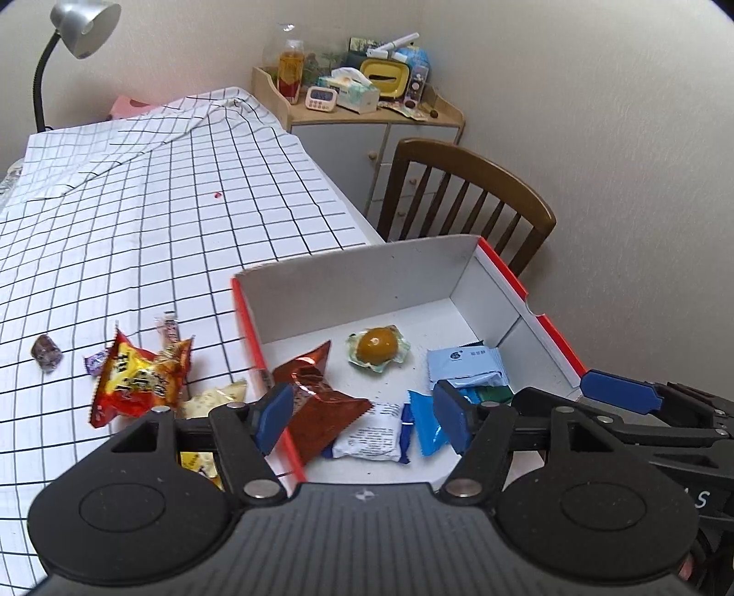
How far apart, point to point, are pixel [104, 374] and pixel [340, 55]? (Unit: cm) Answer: 108.7
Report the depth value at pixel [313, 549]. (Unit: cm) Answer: 4.4
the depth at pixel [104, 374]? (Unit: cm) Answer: 24.3
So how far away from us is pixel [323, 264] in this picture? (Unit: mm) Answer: 315
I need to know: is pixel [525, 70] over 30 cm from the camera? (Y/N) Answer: Y
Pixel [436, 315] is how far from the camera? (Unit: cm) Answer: 43.7
